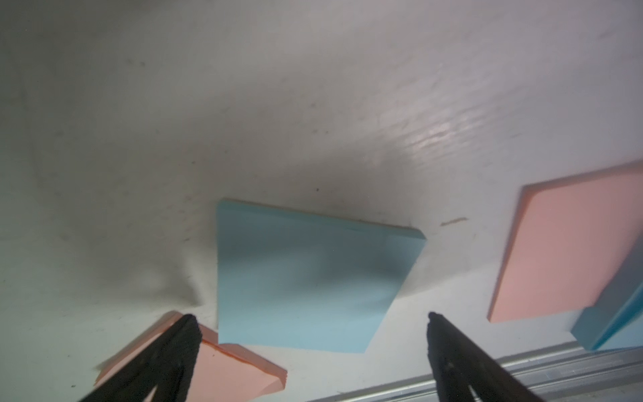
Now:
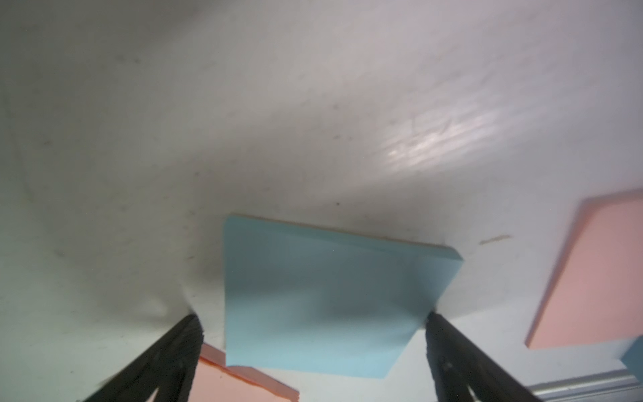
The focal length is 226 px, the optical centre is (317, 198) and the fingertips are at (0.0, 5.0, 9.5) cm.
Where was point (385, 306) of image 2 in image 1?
[363, 281]
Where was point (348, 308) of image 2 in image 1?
[329, 284]
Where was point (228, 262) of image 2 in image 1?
[221, 243]
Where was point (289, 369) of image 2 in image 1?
[277, 346]
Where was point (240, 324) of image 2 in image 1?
[231, 303]
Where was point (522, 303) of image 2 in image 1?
[480, 279]
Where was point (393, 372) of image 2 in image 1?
[372, 346]
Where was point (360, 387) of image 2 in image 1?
[343, 363]
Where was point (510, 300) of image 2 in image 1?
[470, 277]
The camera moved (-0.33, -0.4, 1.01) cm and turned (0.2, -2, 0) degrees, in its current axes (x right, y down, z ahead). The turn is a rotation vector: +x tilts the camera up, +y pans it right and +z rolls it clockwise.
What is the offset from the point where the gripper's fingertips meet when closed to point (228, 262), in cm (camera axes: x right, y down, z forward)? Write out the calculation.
In image 1: (221, 243)
Lens distortion: small
Corrected for the turn = (221, 243) rotated by (-0.2, 2, 0) degrees = (230, 243)
Shift in y = 243 − 262 = -19 px
Pixels from centre = 243 − 198 = 45 px
Depth = (focal length × move down − pixels from centre × move ahead) / shift = (226 × (-0.4) − 45 × 1.01) / (-19) = (-90.4 − 45.45) / (-19) = -135.85 / (-19) = 7.1 cm
Right of the camera = (x − centre x) × depth / focal length = (228 − 317) × 7.1 / 226 = -2.8 cm
Down from the camera = (y − centre y) × depth / focal length = (262 − 198) × 7.1 / 226 = 2.0 cm
Offset = (right, down, depth) − fingertips = (-2.8, 2.0, 7.1) − (0.0, 5.0, 9.5) = (-2.8, -3.0, -2.4) cm
Would closing now pinch that exact spot? no
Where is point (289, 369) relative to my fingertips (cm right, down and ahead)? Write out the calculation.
In image 1: (277, 346)
Lens distortion: small
Corrected for the turn = (277, 346) rotated by (-0.2, 2, 0) degrees = (285, 346)
Shift in y = 346 − 369 = -23 px
Pixels from centre = 346 − 198 = 148 px
Depth = (focal length × move down − pixels from centre × move ahead) / shift = (226 × (-0.4) − 148 × 1.01) / (-23) = (-90.4 − 149.48) / (-23) = -239.88 / (-23) = 10.4 cm
Right of the camera ≈ -1.3 cm
Down from the camera ≈ 7.4 cm
Offset = (right, down, depth) − fingertips = (-1.3, 7.4, 10.4) − (0.0, 5.0, 9.5) = (-1.3, 2.4, 0.9) cm
Would closing now pinch that exact spot? no
